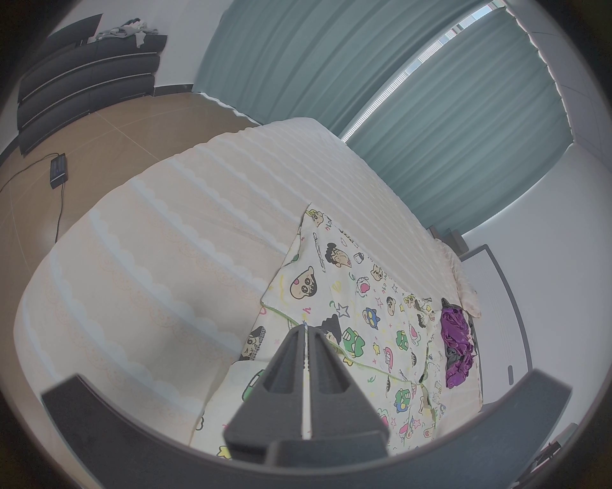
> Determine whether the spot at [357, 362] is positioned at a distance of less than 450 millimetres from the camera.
Yep
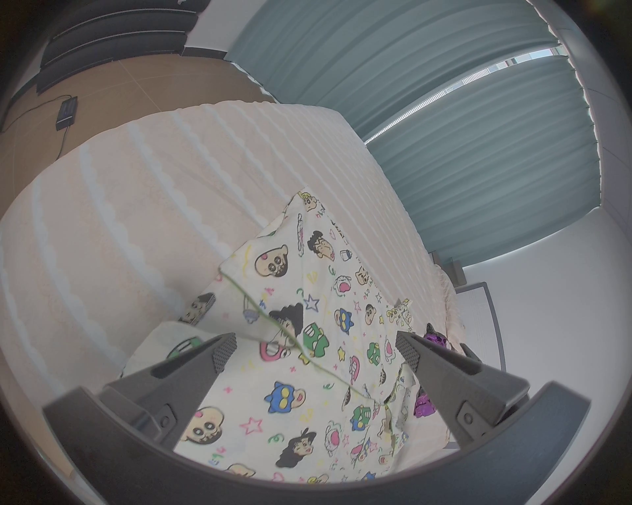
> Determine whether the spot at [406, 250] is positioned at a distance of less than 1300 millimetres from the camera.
Yep
